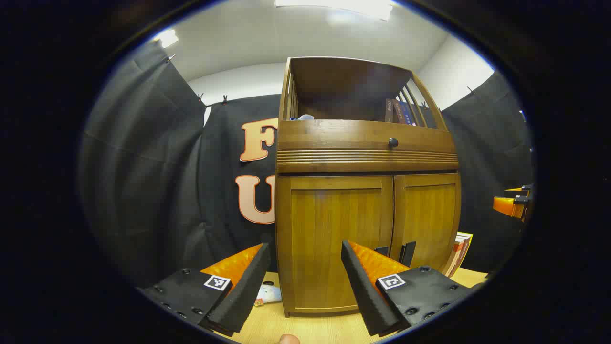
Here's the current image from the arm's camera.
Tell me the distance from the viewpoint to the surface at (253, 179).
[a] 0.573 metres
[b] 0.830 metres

b

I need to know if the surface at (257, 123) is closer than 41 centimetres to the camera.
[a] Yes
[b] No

b

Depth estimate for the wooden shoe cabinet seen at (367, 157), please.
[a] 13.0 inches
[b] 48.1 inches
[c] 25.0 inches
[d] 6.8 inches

a

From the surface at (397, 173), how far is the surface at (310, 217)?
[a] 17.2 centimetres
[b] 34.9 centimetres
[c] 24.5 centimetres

c

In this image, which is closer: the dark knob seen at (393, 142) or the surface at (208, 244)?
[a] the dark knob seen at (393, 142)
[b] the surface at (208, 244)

a

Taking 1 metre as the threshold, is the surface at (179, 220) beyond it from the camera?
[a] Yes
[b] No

b

